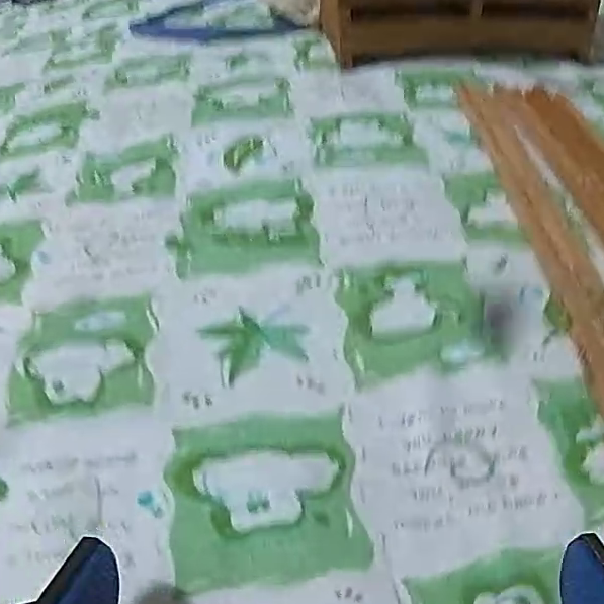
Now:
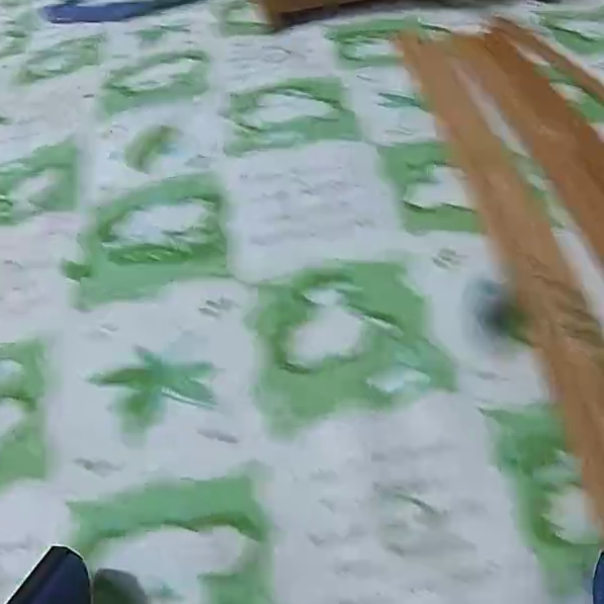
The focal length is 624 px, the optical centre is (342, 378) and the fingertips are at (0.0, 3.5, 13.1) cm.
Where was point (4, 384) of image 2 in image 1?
[111, 330]
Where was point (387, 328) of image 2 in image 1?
[451, 313]
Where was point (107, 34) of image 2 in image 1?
[194, 54]
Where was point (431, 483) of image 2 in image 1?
[488, 432]
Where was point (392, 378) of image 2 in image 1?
[455, 351]
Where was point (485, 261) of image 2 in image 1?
[531, 269]
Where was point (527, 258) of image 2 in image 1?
[567, 270]
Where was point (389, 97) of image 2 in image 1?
[451, 134]
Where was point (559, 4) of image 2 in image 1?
[596, 69]
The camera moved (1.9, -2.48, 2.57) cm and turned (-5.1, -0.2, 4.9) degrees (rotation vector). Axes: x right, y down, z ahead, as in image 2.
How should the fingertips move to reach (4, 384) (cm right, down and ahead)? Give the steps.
Match in image 1: (111, 330)
Lens distortion: too large to triangulate
Estimated depth ≈ 14.4 cm
Right of the camera ≈ -8.7 cm
Down from the camera ≈ 0.2 cm
From the fingertips = (right, down, depth) - fingertips = (-8.7, 0.2, 14.4) - (0.0, 3.5, 13.1) = (-8.7, -3.3, 1.3) cm
Between the fingers? no
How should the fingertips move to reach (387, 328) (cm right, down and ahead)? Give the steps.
Match in image 1: (451, 313)
Lens distortion: small
Without the rotation = (451, 313) rotated by (5.1, 0.2, -4.9) degrees = (446, 247)
Disparity in y = 247 - 328 = -81 px
Pixels from centre = 247 - 378 = -131 px
Depth = (focal length · move down - pixels from centre · move ahead) / disparity = (624 · (-2.48) - (-131) · 2.57) / (-81) = (-1547.52 - (-336.67)) / (-81) = -1210.85 / (-81) = 14.9 cm
Right of the camera = (x - centre x) · depth / focal length = (387 - 342) · 14.9 / 624 = 1.1 cm
Down from the camera = (y - centre y) · depth / focal length = (328 - 378) · 14.9 / 624 = -1.2 cm
From the fingertips = (right, down, depth) - fingertips = (1.1, -1.2, 14.9) - (0.0, 3.5, 13.1) = (1.1, -4.7, 1.8) cm
Between the fingers? no
